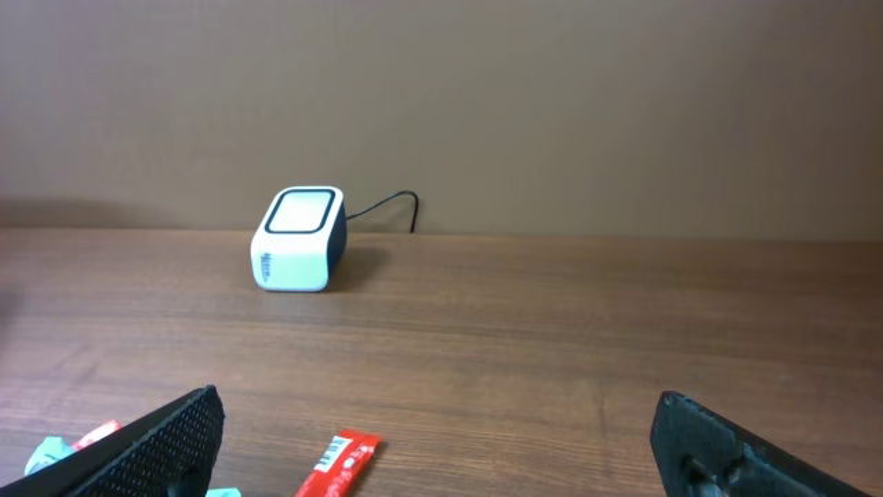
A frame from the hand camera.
In the wrist camera image, does the gripper need to move up or down to point straight at the red packet at (348, 454)? Answer: Down, toward the red packet at (348, 454).
Give the along-axis distance from the fingertip plane to the red packet at (348, 454). No need to be exact. Answer: 141 millimeters forward.
Is the red packet at (348, 454) positioned to the left or right of the gripper in this frame? Answer: My answer: left.
